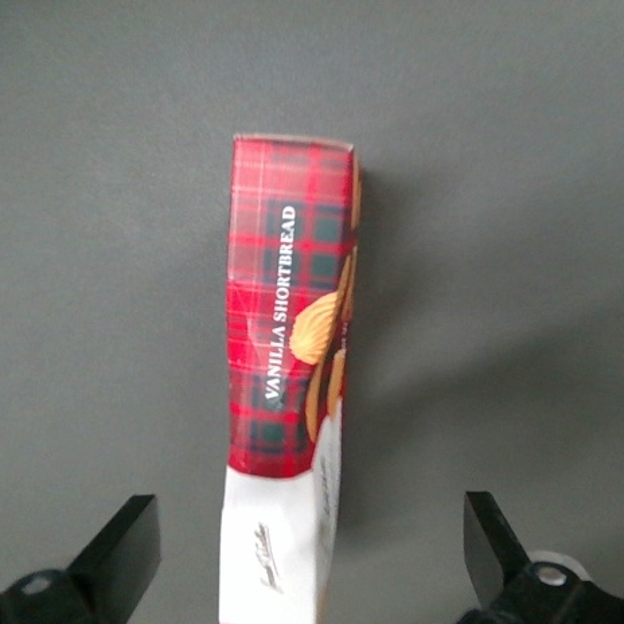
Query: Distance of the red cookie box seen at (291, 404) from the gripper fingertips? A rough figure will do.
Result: 3 centimetres.
